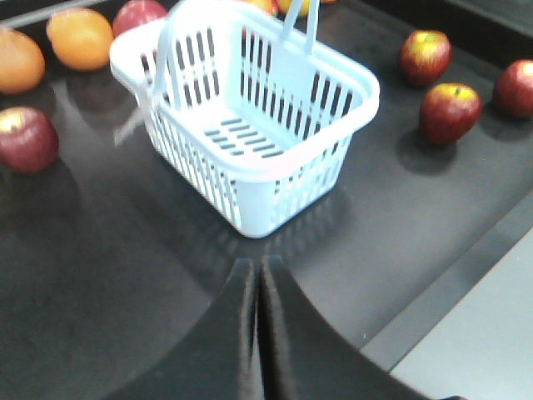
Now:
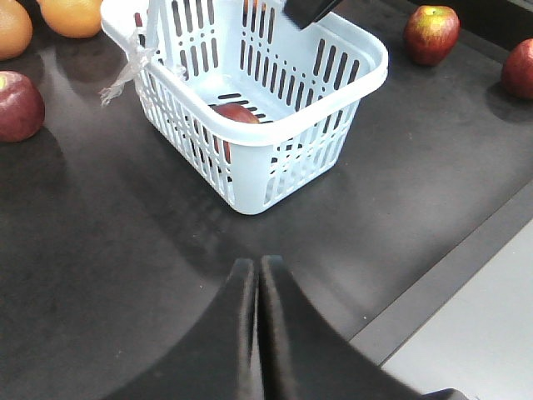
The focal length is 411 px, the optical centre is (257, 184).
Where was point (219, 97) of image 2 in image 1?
[222, 123]
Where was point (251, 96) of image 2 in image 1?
[252, 121]
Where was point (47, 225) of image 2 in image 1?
[63, 252]
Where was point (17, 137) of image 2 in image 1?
[33, 168]
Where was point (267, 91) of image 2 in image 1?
[267, 116]
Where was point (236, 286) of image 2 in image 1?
on the gripper
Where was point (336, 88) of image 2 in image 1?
[332, 115]
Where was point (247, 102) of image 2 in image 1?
[249, 126]
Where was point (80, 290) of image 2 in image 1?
[96, 314]
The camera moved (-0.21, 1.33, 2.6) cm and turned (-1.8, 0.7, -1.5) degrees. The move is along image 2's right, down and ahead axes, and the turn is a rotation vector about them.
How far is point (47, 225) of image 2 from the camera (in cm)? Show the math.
Match in image 1: (63, 252)
Lens distortion: small
Corrected for the turn = (63, 252) rotated by (1.8, -0.7, 1.5) degrees = (56, 234)
Disparity in x = 56 - 47 = 9 px, too small to triangulate
Estimated depth ≈ 43.0 cm
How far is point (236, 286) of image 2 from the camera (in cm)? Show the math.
Match in image 1: it moves with the camera, so can't triangulate
Estimated depth ≈ 9.7 cm
